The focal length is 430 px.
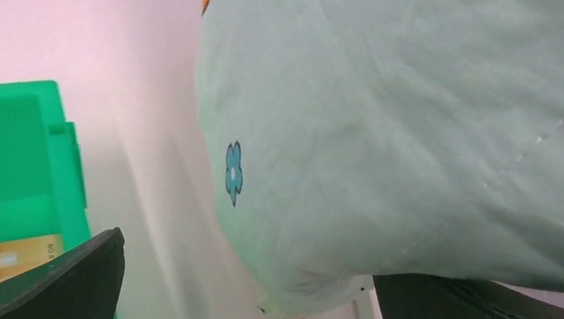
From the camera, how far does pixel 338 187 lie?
0.320 feet

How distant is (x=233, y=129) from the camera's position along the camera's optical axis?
0.146 metres

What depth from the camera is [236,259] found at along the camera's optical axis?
252 millimetres

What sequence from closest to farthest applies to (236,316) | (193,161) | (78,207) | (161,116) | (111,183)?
(78,207) < (236,316) < (111,183) < (193,161) < (161,116)

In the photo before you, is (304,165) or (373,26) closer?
(373,26)

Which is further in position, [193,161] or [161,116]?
[161,116]

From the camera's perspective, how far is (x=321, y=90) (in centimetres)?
10.1

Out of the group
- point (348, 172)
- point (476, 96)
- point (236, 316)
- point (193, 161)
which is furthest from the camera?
point (193, 161)

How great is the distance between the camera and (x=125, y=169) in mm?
275

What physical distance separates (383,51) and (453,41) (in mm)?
15

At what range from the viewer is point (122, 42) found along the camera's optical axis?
367 mm

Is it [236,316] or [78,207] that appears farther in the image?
[236,316]

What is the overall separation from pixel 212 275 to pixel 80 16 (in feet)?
0.906

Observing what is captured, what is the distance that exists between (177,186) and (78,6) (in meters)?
0.225

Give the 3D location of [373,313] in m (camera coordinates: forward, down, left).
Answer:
(0.250, 0.090, -0.053)

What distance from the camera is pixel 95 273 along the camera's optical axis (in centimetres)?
11.5

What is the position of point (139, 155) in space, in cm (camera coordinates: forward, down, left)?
(28.7, -0.3, 9.7)

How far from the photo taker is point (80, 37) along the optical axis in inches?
14.11

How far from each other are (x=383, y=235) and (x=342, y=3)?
0.160 ft

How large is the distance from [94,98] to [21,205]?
0.385 ft

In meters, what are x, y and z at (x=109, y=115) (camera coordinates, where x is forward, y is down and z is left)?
(0.305, -0.032, 0.125)

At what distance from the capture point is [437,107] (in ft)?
0.240

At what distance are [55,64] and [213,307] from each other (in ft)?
0.756
